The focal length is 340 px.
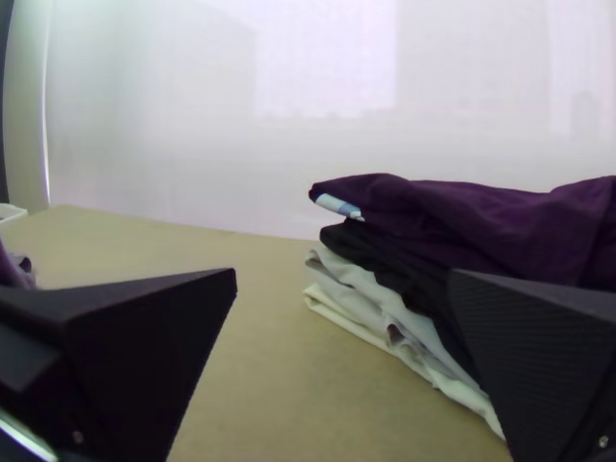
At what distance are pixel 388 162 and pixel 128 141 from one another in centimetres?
69.3

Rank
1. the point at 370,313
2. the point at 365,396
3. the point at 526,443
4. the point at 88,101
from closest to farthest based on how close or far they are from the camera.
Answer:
the point at 526,443 < the point at 365,396 < the point at 370,313 < the point at 88,101

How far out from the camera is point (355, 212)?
0.327 meters

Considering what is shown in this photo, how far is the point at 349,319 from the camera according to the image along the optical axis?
0.338 metres

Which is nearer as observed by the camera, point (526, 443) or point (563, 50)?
point (526, 443)

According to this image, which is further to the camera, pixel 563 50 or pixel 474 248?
pixel 563 50

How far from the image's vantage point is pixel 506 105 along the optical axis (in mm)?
540

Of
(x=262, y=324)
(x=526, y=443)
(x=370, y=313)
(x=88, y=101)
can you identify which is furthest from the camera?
(x=88, y=101)

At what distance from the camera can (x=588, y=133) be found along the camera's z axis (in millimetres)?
494

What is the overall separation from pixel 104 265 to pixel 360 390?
42.6 cm

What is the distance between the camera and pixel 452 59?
0.546 m

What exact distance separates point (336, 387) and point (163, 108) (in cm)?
76.5

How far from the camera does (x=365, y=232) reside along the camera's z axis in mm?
324

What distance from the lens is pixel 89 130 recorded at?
2.864 feet

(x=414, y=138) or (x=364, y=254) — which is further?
(x=414, y=138)

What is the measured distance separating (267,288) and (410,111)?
16.73 inches

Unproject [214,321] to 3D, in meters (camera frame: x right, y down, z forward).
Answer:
(-0.027, 0.026, 0.093)

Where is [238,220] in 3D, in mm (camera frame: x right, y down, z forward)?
(-161, -22, 781)

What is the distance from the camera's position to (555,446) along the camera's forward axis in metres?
0.045

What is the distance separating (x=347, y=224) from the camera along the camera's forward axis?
350 mm

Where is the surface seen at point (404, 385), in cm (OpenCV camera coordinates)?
(7.6, 13.1, 25.6)

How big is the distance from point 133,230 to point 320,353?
498mm

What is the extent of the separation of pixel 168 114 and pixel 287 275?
557 millimetres
